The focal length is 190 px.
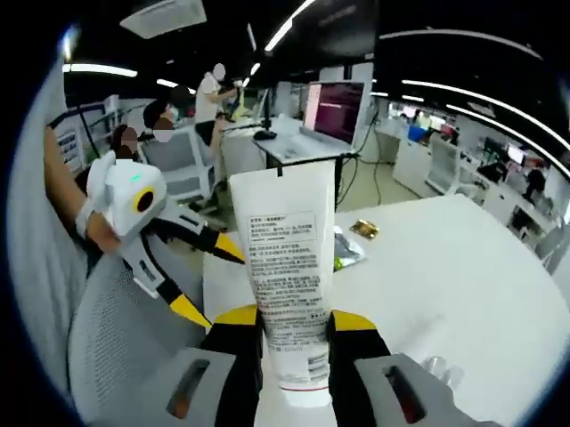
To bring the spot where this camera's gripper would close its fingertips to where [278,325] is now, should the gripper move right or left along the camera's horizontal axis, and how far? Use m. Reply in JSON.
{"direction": "left", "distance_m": 0.022}

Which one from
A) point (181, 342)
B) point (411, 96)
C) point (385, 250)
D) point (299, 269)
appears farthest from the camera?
point (411, 96)

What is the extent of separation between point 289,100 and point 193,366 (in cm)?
546.0

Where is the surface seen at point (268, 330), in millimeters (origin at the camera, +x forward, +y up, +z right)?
(101, -66, -17)

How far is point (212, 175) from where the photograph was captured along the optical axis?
1296 millimetres

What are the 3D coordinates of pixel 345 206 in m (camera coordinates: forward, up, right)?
(1.969, 0.175, 0.516)

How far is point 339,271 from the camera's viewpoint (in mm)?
333

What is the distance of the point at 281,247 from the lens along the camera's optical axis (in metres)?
0.100

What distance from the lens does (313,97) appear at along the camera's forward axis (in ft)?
2.142

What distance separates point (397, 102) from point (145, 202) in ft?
18.926

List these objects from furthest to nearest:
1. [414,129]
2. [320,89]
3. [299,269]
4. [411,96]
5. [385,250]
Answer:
1. [411,96]
2. [414,129]
3. [320,89]
4. [385,250]
5. [299,269]

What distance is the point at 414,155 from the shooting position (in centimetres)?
208.3

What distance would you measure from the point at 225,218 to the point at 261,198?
1733mm

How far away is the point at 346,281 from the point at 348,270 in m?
0.027

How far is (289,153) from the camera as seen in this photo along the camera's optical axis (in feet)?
1.735

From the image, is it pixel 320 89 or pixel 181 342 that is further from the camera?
pixel 320 89

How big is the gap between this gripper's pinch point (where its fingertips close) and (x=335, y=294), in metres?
0.184

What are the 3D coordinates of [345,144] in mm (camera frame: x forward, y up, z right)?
(562, 256, 157)

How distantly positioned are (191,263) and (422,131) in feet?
10.416

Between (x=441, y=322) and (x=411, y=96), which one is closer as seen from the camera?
(x=441, y=322)

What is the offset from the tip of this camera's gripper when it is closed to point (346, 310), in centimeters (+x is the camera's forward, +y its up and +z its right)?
(13.8, -8.2, 6.6)

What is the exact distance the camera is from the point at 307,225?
10.0 cm

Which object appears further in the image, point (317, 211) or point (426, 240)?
point (426, 240)

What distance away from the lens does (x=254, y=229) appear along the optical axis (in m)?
0.100

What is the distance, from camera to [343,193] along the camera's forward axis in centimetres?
222.9

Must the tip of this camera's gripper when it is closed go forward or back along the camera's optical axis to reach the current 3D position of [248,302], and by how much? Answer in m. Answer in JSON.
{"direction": "forward", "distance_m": 0.148}

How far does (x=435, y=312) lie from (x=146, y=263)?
16.82 inches
